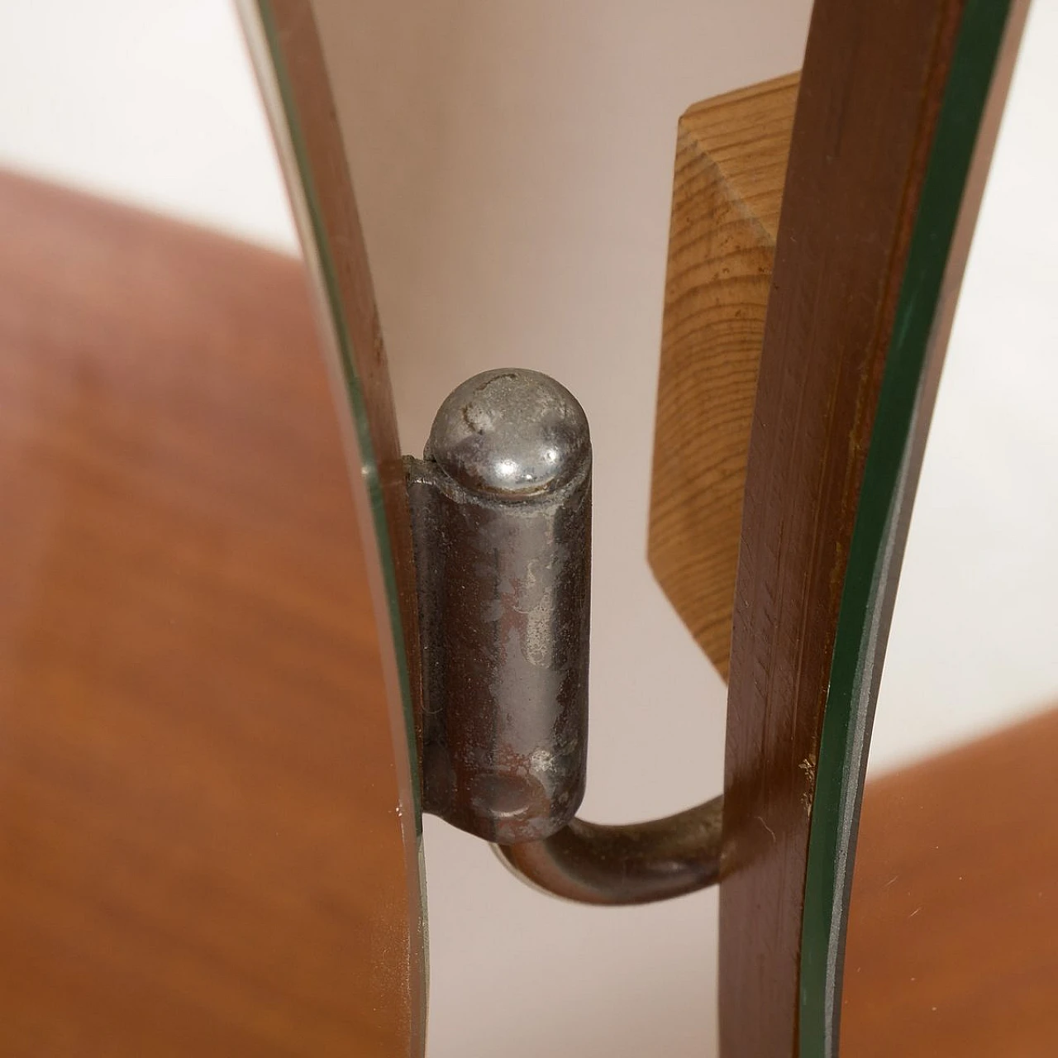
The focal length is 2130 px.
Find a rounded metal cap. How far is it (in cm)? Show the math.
Location: (510, 434)
Endpoints: (430, 434), (588, 434)
Size in pixels = 588 - 430 = 158 px
True size ≈ 1.2 cm
Depth = focal length · true size / size in pixels = 2130 · 1.2 / 158 = 16.2 cm
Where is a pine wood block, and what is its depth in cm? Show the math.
Location: (717, 344)
Endpoints: (721, 674), (741, 90)
Size in pixels = √((741 - 721)² + (674 - 90)²) = 584 px
True size ≈ 6.1 cm
Depth = focal length · true size / size in pixels = 2130 · 6.1 / 584 = 22.2 cm
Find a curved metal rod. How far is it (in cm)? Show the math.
Location: (624, 858)
Endpoints: (510, 869), (720, 847)
Size in pixels = √((720 - 510)² + (869 - 847)²) = 211 px
True size ≈ 2.1 cm
Depth = focal length · true size / size in pixels = 2130 · 2.1 / 211 = 21.2 cm
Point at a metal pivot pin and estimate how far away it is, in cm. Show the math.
Location: (525, 649)
Endpoints: (465, 382), (580, 898)
Size in pixels = √((580 - 465)² + (898 - 382)²) = 529 px
True size ≈ 4.3 cm
Depth = focal length · true size / size in pixels = 2130 · 4.3 / 529 = 17.3 cm
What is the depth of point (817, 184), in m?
0.159
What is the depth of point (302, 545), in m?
0.166
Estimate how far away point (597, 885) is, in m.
0.210
